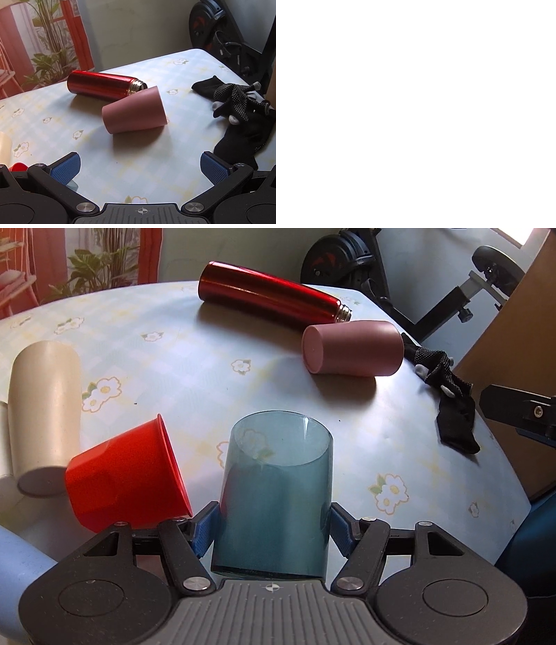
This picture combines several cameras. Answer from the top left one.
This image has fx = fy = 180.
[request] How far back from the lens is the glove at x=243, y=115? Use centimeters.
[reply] 30.7 cm
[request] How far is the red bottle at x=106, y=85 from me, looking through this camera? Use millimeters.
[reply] 410 mm
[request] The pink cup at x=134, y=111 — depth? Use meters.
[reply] 0.320 m
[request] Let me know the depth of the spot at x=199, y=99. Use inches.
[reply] 15.9 in
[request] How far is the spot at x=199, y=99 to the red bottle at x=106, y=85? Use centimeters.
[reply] 21.4 cm
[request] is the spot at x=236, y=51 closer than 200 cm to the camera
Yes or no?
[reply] yes
